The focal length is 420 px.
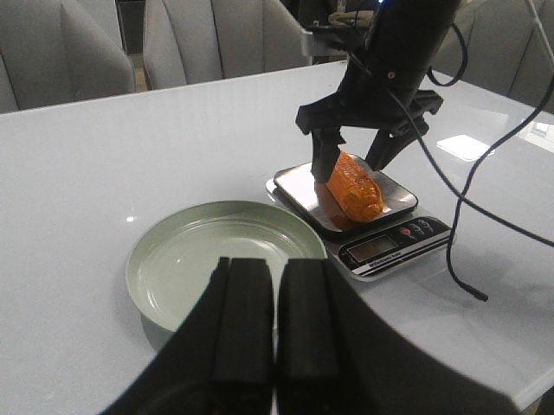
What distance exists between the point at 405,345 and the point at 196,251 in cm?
40.2

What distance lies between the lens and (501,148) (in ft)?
2.317

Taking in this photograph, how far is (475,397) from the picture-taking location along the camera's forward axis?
0.062 metres

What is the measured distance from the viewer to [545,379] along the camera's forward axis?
0.357 metres

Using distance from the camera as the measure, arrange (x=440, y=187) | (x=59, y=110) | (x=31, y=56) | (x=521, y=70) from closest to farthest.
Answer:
(x=440, y=187)
(x=59, y=110)
(x=31, y=56)
(x=521, y=70)

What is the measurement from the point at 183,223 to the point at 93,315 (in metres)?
0.132

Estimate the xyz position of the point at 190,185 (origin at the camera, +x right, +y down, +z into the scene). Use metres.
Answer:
(-0.121, -0.004, 0.588)

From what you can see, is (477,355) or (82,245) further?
(82,245)

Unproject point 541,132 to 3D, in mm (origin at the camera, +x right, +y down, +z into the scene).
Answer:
(469, -99, 762)

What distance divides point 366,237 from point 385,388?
410 mm

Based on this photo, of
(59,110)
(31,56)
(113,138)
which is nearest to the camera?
(113,138)

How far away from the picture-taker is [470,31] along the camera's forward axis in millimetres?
1077

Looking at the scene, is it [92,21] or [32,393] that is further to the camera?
[92,21]

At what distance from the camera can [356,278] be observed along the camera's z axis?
0.420m

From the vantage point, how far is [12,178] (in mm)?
594

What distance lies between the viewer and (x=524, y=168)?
0.653 metres

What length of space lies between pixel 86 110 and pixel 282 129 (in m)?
0.371

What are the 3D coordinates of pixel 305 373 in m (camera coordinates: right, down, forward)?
(0.005, 0.033, 0.077)

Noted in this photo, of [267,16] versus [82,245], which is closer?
[82,245]

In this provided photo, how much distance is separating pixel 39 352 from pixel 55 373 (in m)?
0.030

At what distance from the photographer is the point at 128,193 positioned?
0.569m

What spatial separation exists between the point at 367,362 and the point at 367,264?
0.370 metres

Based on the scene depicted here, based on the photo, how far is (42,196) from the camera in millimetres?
559
